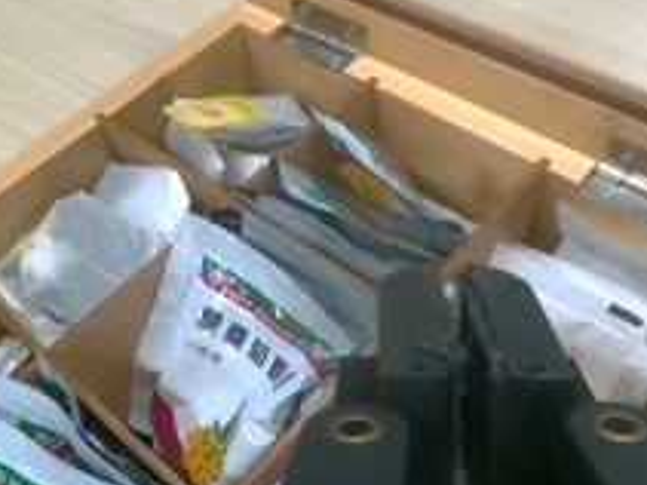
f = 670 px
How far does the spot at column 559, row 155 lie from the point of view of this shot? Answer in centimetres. 20.4 cm.
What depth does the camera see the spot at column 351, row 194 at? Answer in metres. 0.237 m.
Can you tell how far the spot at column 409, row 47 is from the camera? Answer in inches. 9.2 in.
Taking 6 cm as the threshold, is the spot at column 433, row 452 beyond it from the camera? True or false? True.
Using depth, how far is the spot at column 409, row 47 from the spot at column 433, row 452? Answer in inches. 7.1 in.
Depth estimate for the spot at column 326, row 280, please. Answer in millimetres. 190 mm.
